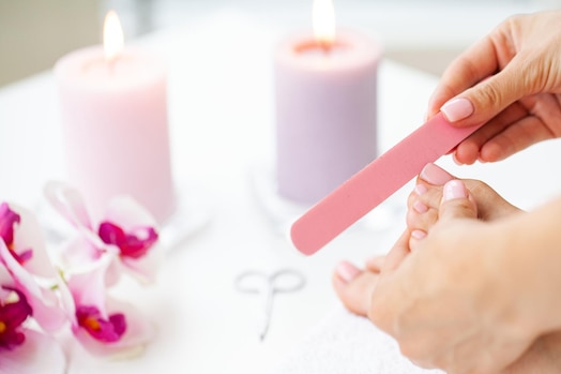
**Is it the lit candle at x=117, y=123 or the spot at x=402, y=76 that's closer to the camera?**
the lit candle at x=117, y=123

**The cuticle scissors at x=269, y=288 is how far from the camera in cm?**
approx. 90.5 cm

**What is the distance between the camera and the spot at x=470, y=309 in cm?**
approx. 67.3 cm

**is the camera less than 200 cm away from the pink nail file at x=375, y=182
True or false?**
true

